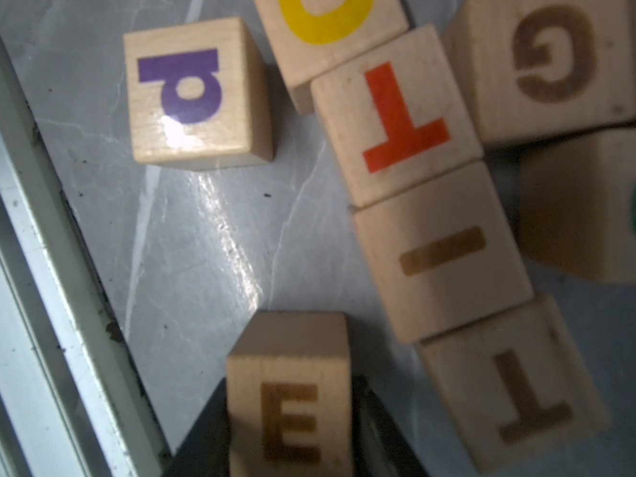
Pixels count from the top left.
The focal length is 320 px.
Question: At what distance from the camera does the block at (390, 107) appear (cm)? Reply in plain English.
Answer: 6.9 centimetres, roughly.

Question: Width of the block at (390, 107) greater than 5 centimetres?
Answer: No

